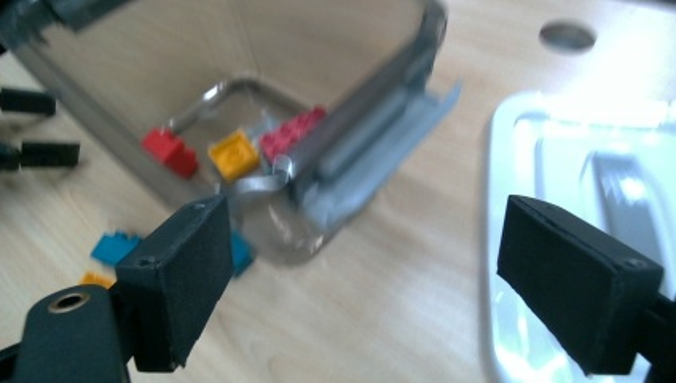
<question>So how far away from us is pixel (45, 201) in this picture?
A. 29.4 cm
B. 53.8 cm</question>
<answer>A</answer>
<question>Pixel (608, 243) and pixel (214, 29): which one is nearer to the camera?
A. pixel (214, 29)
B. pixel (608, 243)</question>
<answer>B</answer>
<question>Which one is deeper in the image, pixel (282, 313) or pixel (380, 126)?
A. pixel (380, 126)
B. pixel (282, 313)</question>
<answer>B</answer>
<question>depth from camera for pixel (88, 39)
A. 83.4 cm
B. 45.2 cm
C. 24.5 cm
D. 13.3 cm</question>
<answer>C</answer>
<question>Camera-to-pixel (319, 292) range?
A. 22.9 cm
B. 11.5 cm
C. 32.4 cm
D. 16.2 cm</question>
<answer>A</answer>
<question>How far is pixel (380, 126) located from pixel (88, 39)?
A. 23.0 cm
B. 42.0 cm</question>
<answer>A</answer>
